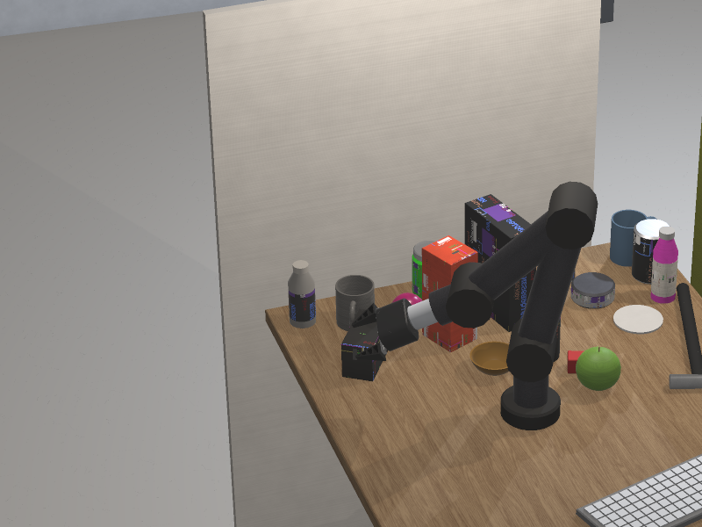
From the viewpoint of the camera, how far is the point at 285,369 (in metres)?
4.982

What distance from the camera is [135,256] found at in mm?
6389

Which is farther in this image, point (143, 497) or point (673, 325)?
point (143, 497)

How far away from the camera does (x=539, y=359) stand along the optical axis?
4.070 m

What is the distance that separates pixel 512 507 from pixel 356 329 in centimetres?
51.8

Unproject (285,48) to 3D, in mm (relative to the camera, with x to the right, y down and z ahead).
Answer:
(-129, -424, 4578)

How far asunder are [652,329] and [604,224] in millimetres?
2090

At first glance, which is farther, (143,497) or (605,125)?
(605,125)

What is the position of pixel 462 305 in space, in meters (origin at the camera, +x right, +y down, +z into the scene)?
(0.195, 0.073, 4.058)

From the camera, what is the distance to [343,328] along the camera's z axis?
14.537 ft

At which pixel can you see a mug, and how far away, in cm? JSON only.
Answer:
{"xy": [353, 298], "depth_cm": 438.4}

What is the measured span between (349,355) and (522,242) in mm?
460

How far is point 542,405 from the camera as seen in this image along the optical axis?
415.2cm

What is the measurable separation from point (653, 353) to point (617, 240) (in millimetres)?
321

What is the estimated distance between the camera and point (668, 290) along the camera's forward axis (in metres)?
4.470

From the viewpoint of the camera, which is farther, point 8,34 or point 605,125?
point 8,34

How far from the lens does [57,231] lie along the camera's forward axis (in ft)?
21.348

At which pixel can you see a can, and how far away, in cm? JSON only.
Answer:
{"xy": [592, 290], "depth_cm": 446.7}

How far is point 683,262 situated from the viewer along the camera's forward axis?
248.13 inches
